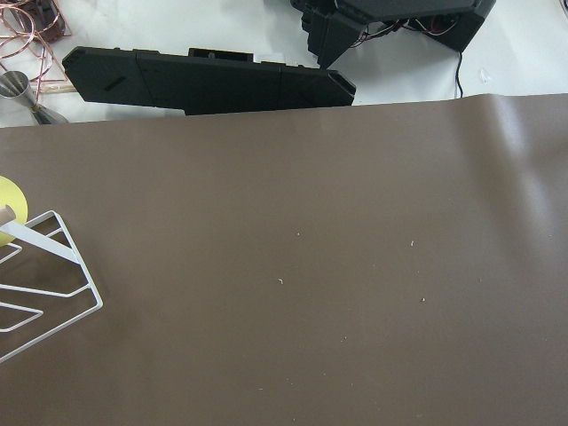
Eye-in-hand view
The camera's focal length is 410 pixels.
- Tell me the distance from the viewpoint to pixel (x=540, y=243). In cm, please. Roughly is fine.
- Approx. 54 cm
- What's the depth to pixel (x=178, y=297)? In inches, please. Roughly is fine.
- Approx. 19 in
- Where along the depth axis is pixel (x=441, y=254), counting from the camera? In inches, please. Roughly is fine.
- Approx. 21 in
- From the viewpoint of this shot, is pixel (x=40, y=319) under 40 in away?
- Yes
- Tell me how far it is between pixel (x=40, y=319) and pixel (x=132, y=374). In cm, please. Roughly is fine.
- Approx. 12 cm
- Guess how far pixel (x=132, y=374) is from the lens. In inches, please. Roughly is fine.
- Approx. 18 in
